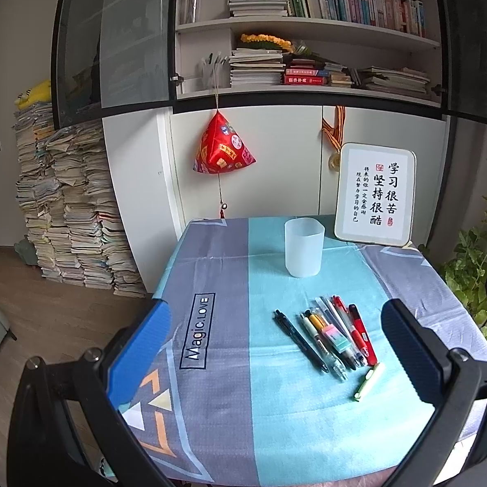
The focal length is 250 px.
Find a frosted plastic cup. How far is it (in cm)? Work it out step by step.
Location: (303, 260)
Endpoints: (304, 217), (304, 277)
Span in pixels = 277 − 217 = 60 px
Actual span ≈ 11.7 cm
Distance from the camera = focal length × actual span / span in pixels = 250 × 11.7 / 60 = 48.8 cm
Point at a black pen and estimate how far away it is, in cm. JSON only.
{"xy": [281, 319], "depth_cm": 38.5}
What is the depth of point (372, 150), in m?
0.57
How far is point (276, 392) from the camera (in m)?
0.28
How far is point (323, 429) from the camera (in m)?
0.22
